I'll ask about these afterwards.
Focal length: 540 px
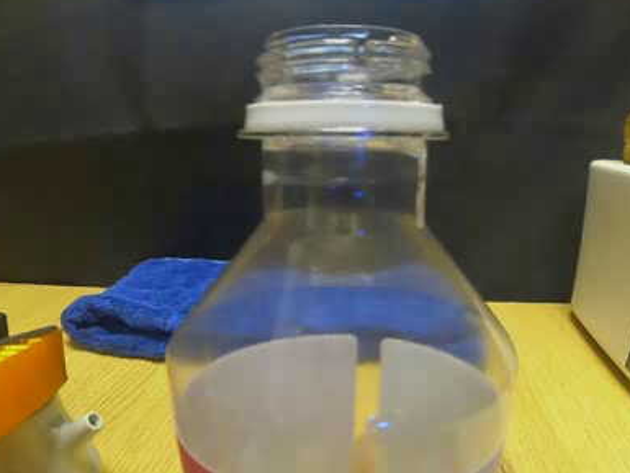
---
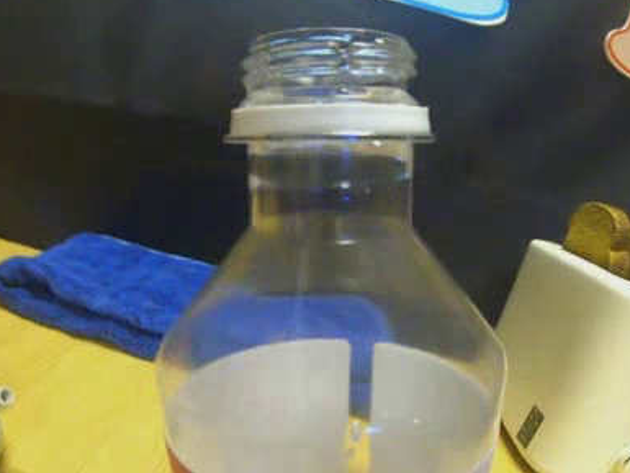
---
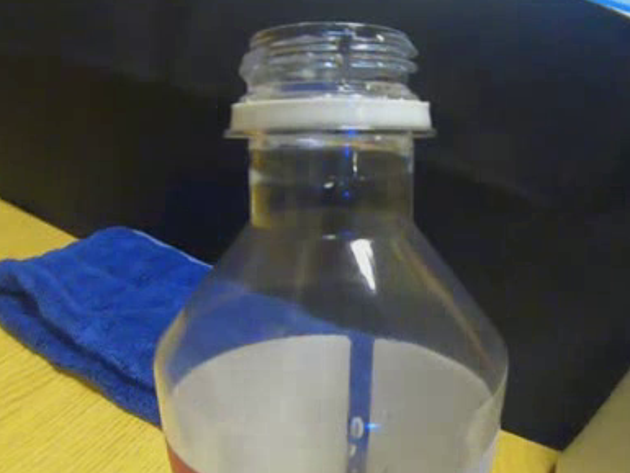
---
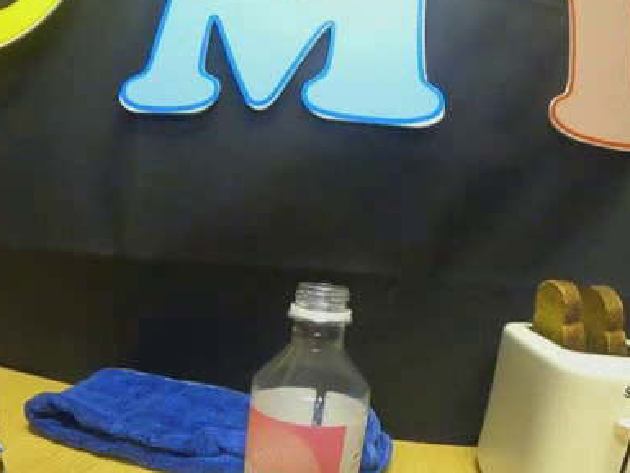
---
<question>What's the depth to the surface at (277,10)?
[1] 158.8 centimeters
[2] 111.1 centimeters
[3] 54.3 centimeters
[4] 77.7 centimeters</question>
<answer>3</answer>
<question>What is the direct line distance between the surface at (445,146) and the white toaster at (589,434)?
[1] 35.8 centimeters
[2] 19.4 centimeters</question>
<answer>1</answer>
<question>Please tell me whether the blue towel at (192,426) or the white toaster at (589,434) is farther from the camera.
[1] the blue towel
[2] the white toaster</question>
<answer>1</answer>
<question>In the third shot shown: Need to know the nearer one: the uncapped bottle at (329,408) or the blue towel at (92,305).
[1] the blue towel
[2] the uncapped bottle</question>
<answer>2</answer>
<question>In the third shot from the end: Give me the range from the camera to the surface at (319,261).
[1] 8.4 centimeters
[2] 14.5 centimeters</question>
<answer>1</answer>
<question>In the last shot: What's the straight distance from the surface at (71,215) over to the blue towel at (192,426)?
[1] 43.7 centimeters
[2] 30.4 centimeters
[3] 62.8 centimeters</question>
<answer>2</answer>
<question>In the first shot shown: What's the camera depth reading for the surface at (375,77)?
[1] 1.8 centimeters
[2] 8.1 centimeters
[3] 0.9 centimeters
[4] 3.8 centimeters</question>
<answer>2</answer>
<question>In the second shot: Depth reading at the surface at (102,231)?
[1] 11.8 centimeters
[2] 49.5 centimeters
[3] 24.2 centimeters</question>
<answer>2</answer>
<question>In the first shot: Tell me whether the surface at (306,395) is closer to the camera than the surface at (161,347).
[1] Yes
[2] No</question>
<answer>1</answer>
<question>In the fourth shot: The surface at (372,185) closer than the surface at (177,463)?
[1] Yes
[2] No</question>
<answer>2</answer>
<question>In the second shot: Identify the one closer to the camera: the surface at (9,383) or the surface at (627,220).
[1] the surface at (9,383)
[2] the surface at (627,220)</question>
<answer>1</answer>
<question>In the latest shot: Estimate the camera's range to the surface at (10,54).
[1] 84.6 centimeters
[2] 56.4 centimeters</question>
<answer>2</answer>
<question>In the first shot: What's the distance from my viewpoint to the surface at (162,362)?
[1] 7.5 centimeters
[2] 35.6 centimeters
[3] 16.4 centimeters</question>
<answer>2</answer>
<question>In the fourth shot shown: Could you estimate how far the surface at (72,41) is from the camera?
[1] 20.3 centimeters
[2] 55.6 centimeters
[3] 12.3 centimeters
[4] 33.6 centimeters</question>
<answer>2</answer>
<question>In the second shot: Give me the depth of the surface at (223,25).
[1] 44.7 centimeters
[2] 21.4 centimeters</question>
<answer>1</answer>
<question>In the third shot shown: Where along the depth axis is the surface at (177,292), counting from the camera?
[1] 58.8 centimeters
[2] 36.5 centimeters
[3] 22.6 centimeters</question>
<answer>2</answer>
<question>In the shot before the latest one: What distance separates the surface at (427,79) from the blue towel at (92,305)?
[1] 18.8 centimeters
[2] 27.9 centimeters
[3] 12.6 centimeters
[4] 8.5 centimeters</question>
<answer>2</answer>
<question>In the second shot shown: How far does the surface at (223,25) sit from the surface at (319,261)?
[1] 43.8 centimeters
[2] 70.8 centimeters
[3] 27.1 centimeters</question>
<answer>1</answer>
